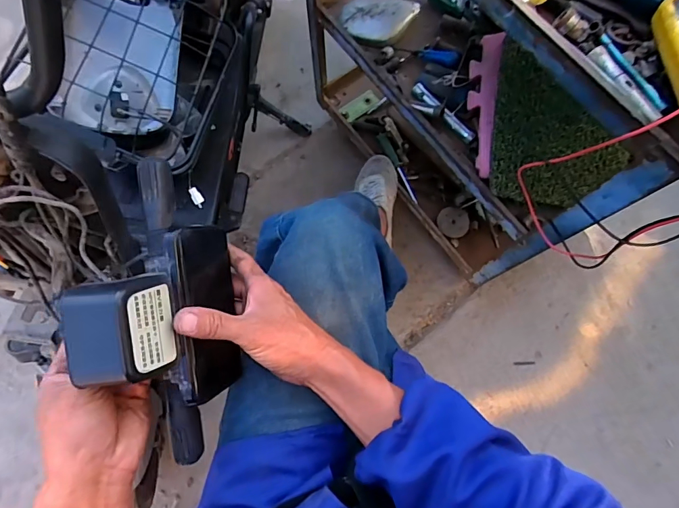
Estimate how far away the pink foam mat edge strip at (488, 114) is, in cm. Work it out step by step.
Edge pixels: (494, 33), (479, 175)
Physical span parallel to the image plane ≈ 24.3 cm
Span in the image = √((494 - 479)² + (175 - 33)²) = 143 px
Focal length ≈ 420 px
Depth = focal length × physical span / span in the image = 420 × 24.3 / 143 = 71.4 cm
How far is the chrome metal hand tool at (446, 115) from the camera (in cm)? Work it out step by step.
Edge pixels: (412, 89), (469, 144)
Physical span parallel to the image plane ≈ 13.9 cm
Span in the image = √((469 - 412)² + (144 - 89)²) = 79 px
Depth = focal length × physical span / span in the image = 420 × 13.9 / 79 = 73.9 cm
